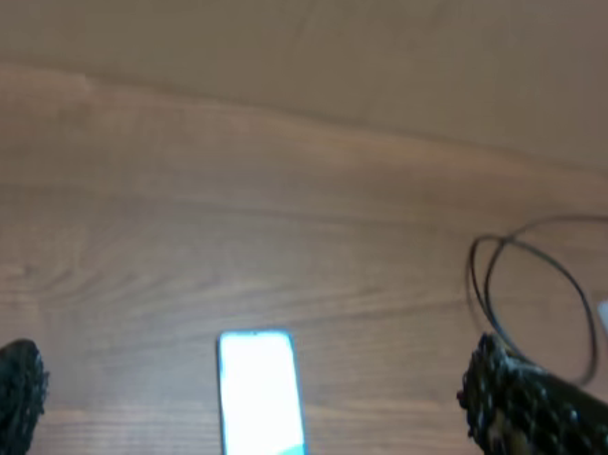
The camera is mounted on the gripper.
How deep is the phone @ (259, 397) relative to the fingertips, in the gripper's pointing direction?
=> The approach-axis offset between the TCP and the phone @ (259, 397) is 223mm.
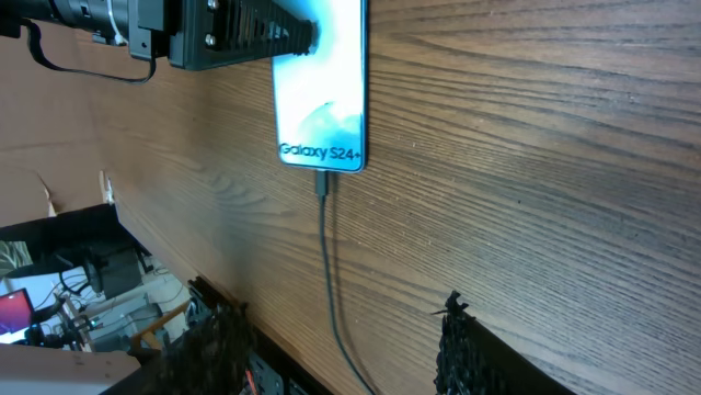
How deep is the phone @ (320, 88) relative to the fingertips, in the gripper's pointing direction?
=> The approach-axis offset between the TCP and the phone @ (320, 88) is 209mm.
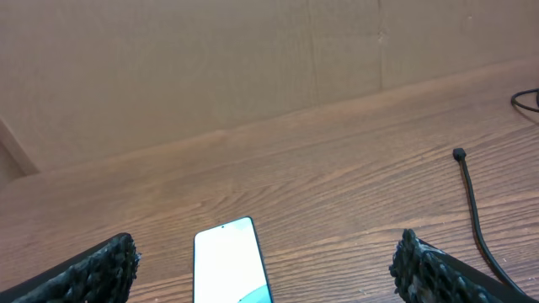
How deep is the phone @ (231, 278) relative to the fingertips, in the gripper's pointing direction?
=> The approach-axis offset between the TCP and the phone @ (231, 278) is 119mm.
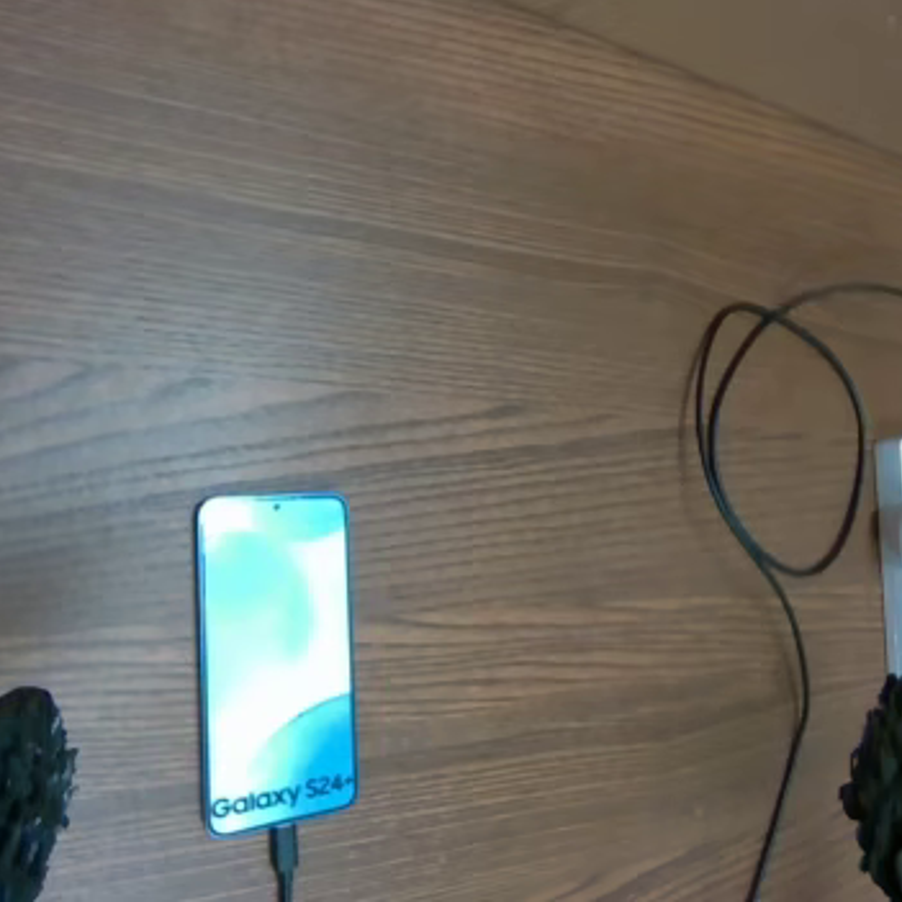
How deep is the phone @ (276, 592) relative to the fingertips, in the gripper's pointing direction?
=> The approach-axis offset between the TCP and the phone @ (276, 592) is 264mm.
